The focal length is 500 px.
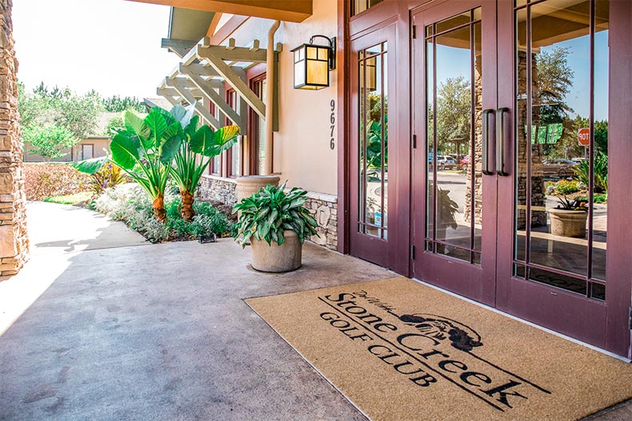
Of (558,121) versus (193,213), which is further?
(193,213)

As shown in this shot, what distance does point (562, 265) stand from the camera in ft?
10.7

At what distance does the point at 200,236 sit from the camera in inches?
271

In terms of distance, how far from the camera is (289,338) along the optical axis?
3242 mm

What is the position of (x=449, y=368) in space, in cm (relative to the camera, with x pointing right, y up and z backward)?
(73, -87, -276)

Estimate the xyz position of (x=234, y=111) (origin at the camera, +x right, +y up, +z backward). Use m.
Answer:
(-1.53, 1.87, -9.50)

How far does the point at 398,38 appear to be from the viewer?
4777 mm

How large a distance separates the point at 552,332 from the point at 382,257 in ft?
7.08

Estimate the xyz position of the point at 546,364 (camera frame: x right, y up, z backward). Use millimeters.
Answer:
(1278, -858, -2793)

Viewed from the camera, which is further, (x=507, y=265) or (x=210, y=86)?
(x=210, y=86)

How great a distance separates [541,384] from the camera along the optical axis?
2551 mm

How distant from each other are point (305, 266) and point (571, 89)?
121 inches

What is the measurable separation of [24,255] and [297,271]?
2.95m

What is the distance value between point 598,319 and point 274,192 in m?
3.13

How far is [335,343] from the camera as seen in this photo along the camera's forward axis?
3.16m

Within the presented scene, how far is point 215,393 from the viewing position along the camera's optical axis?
2.51 m

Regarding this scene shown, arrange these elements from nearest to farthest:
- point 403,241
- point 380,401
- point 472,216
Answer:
point 380,401 < point 472,216 < point 403,241

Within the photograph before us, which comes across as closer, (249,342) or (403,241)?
(249,342)

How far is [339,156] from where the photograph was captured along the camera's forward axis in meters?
5.88

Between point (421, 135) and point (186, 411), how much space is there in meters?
3.13

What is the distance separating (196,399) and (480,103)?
9.62 feet

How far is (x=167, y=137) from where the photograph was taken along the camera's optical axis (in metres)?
7.30

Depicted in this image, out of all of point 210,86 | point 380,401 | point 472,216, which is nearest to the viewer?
point 380,401
